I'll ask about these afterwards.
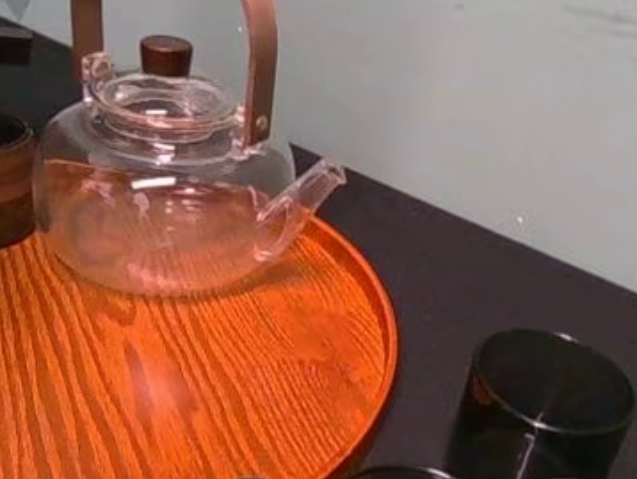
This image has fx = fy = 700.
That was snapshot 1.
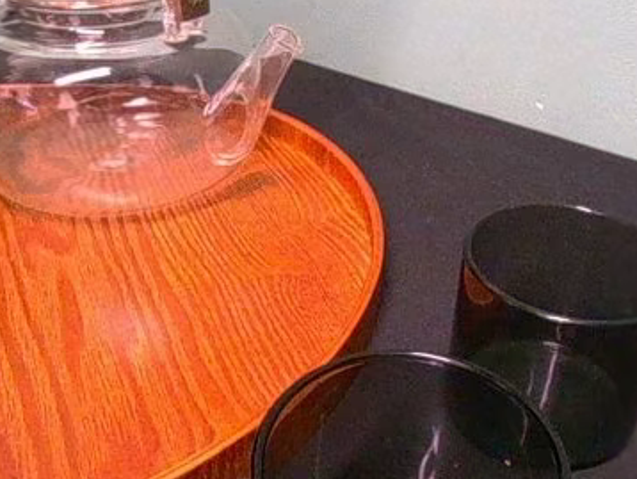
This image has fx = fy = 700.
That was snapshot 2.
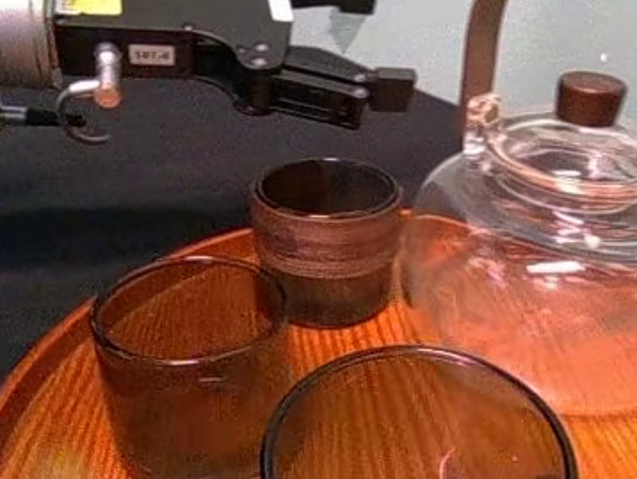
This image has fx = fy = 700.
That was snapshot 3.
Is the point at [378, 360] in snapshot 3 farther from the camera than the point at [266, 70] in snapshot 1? No
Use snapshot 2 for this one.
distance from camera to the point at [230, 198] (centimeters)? 34.5 cm
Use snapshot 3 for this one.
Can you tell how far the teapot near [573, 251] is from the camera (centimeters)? 25.0 cm
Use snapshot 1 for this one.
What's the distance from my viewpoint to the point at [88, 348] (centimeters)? 33.8 cm
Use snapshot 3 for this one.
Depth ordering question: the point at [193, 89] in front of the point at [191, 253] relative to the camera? No
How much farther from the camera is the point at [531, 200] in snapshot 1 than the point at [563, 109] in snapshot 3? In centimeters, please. 22.4 cm
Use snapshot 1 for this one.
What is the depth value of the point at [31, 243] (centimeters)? 41.6 cm
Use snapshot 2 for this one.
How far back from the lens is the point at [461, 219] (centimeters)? 33.4 cm
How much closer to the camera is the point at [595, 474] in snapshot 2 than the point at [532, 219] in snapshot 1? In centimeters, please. 29.4 cm
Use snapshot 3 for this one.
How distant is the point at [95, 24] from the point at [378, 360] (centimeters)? 19.6 cm
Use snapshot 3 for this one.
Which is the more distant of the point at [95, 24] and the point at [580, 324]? The point at [95, 24]
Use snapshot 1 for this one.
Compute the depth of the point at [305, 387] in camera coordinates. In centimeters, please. 32.7 cm
